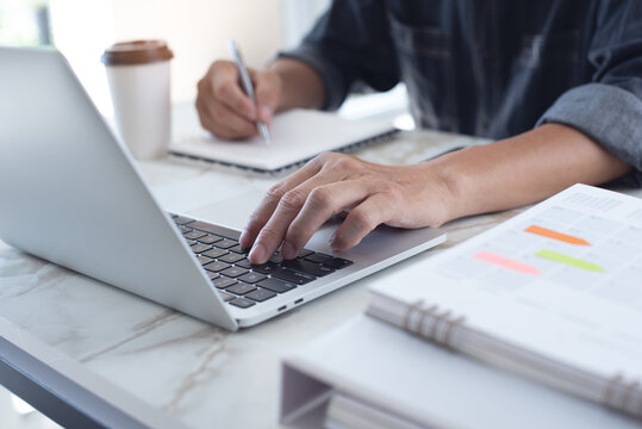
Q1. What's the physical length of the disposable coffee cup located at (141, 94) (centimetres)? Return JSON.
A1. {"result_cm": 14}

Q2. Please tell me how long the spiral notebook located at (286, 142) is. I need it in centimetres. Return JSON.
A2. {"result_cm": 27}

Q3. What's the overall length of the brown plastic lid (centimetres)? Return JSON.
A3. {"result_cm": 8}

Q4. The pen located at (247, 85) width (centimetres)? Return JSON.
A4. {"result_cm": 1}

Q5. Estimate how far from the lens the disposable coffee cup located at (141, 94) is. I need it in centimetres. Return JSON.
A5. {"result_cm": 131}

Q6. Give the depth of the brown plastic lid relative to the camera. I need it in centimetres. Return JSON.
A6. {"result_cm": 129}

